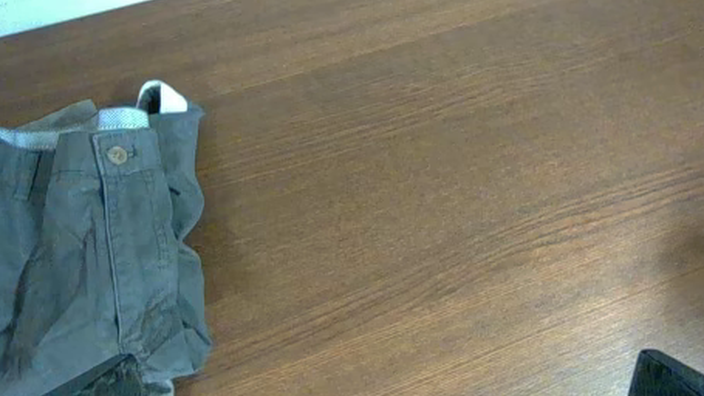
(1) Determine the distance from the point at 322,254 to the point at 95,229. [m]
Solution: 0.188 meters
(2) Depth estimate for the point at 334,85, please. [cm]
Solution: 54.2 centimeters
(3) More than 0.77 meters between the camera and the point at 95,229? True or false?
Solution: False
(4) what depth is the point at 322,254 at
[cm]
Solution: 47.7 centimeters
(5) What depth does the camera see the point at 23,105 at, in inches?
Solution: 21.2 inches
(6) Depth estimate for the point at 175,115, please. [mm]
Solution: 483 millimeters
